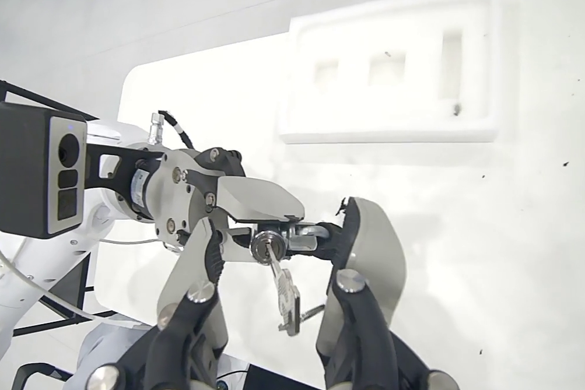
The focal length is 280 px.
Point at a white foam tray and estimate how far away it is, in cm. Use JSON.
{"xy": [476, 70], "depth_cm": 34.4}
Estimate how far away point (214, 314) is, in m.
0.088
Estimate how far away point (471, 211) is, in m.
0.364
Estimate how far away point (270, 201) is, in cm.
16.7
